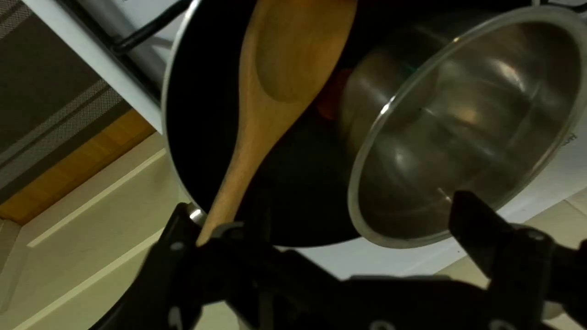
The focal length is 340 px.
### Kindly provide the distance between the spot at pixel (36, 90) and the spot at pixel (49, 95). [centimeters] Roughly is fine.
4 cm

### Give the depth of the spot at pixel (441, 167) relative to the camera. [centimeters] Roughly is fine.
29 cm

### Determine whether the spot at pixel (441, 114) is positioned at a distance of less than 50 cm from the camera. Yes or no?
yes

